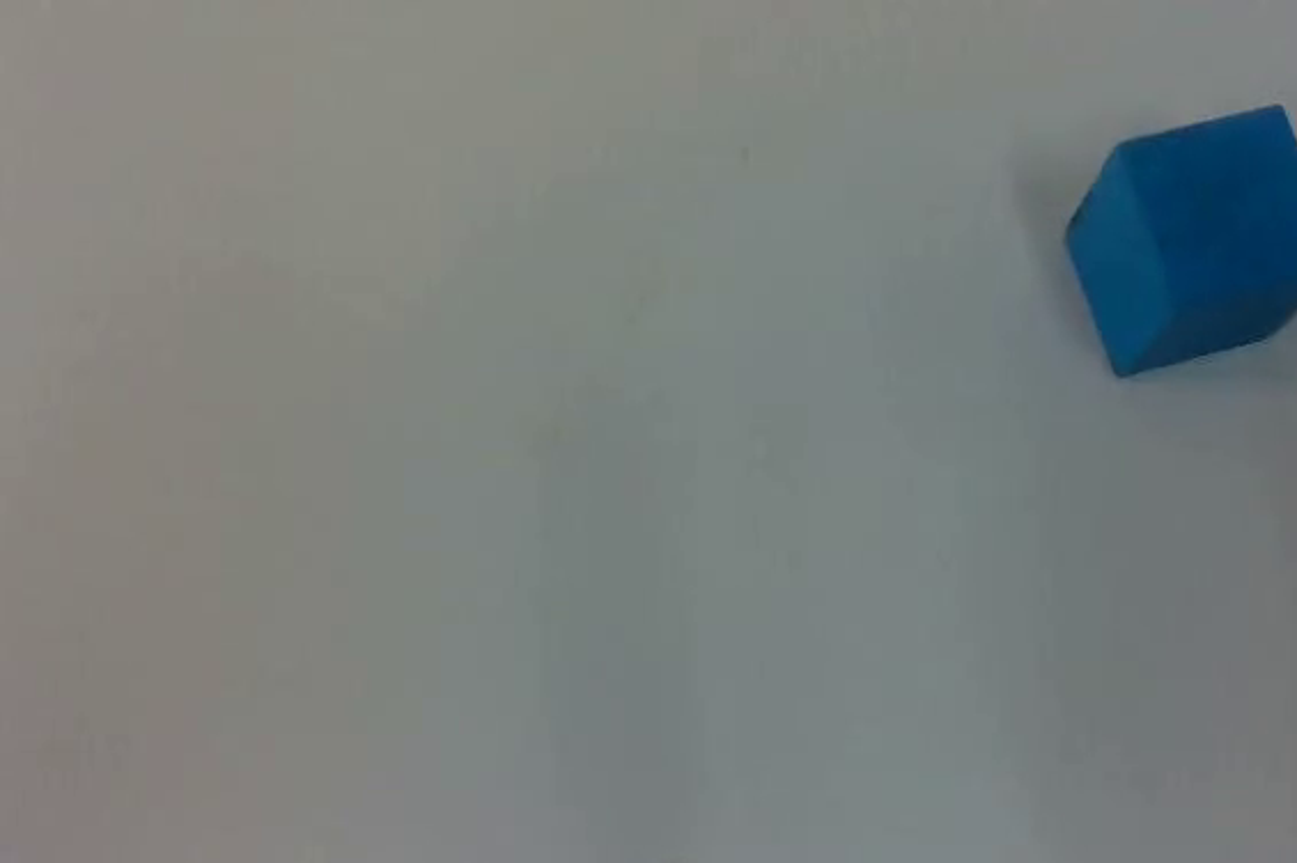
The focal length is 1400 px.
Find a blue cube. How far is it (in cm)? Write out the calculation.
Position in the image: (1208, 239)
Edge pixels: (1166, 132), (1237, 345)
Apparent size = √((1237 - 1166)² + (345 - 132)²) = 225 px
Actual size ≈ 6.5 cm
Distance from the camera = focal length · actual size / apparent size = 1400 · 6.5 / 225 = 40.4 cm
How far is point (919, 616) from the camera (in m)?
0.391
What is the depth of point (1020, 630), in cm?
39.2
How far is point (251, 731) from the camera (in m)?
0.371
